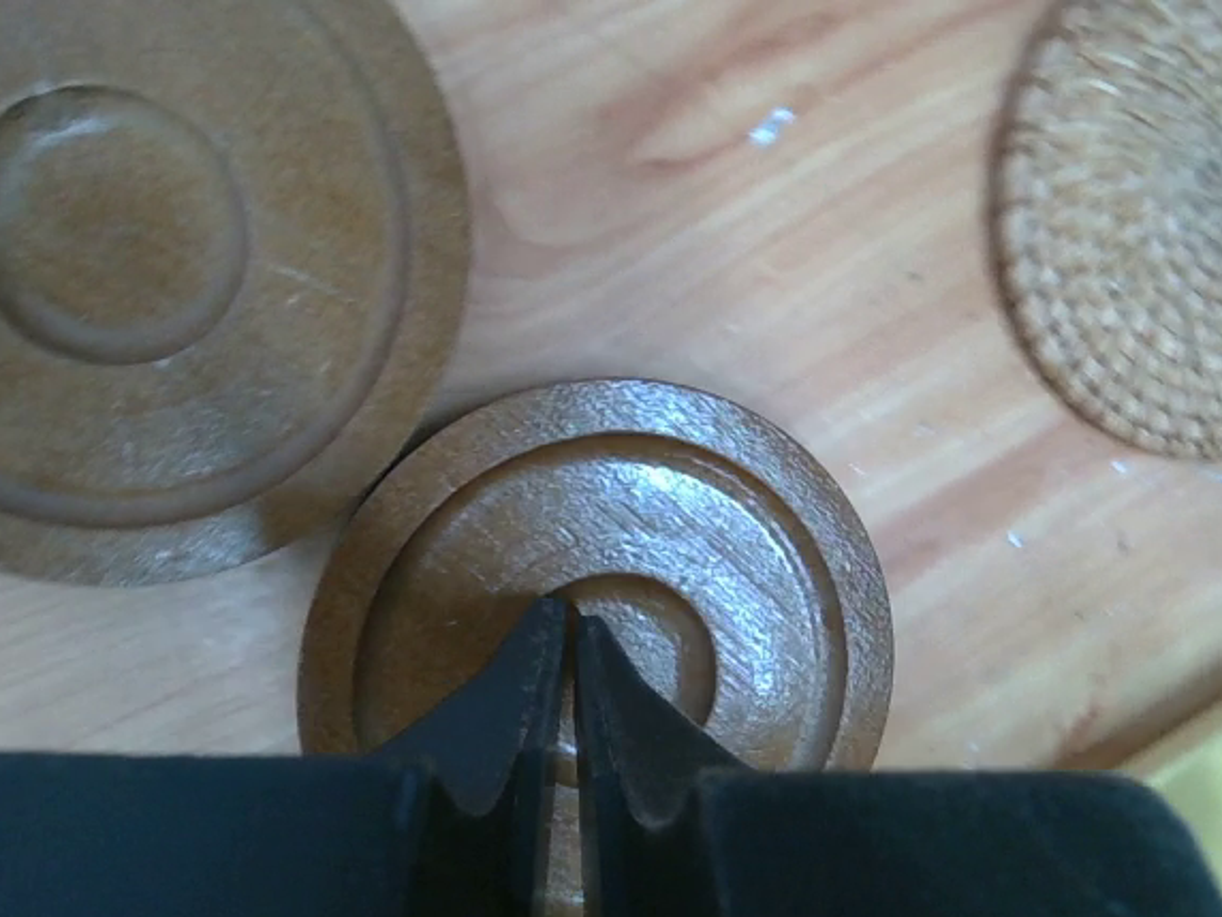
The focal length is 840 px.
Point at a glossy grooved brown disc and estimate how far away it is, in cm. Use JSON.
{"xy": [646, 501], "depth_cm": 14.4}
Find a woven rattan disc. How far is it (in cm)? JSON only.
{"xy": [1116, 223], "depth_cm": 16.9}
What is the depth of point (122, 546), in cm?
13.3
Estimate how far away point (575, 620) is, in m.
0.144
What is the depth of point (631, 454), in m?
0.142
